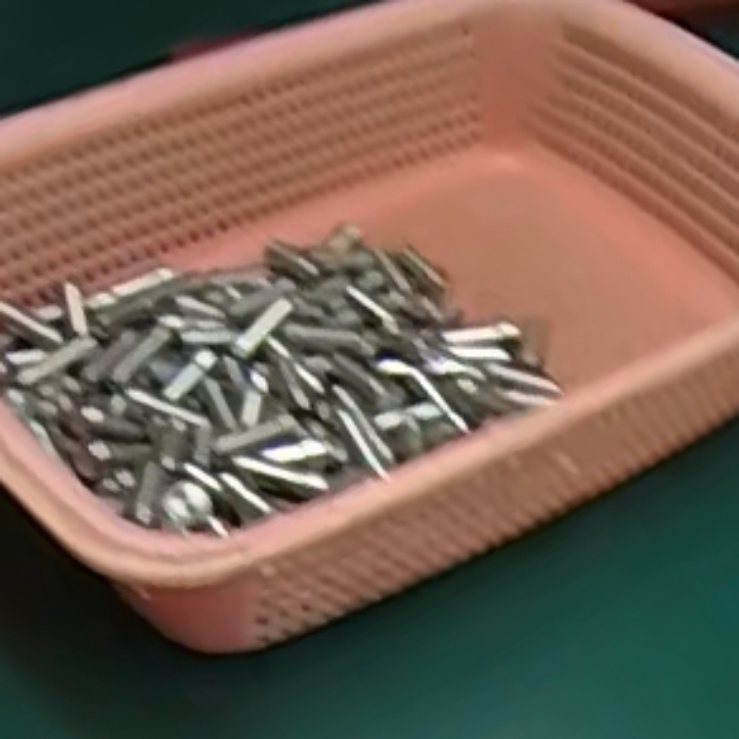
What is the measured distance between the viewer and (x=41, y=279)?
511 mm

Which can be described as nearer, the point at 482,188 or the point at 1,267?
the point at 1,267

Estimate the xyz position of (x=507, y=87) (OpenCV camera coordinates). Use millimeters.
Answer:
(56, -113, 573)

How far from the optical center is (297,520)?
0.350 m

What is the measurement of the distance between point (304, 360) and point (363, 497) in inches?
4.84

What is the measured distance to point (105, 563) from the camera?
33.9 cm

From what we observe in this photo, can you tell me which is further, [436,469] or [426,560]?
[426,560]

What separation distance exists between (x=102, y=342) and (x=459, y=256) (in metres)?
0.166

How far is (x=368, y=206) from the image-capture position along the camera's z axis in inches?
22.45

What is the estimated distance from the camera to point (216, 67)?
1.701ft

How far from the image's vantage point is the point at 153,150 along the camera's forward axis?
1.682 ft

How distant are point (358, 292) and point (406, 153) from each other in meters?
0.092

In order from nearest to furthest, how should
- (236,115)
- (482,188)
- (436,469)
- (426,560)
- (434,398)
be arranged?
(436,469) < (426,560) < (434,398) < (236,115) < (482,188)

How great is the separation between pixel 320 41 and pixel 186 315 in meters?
0.121

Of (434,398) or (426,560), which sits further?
(434,398)

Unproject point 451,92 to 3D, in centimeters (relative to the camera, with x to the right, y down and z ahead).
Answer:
(3.3, -11.0, 56.9)

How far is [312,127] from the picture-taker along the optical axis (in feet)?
1.786

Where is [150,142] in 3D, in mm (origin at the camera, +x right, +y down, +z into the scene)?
(-77, -80, 510)

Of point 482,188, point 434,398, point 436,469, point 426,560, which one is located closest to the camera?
point 436,469

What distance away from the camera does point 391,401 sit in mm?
455

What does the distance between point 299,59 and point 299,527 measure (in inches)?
9.21

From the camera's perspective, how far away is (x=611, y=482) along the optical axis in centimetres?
44.1

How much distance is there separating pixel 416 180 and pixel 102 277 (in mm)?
134
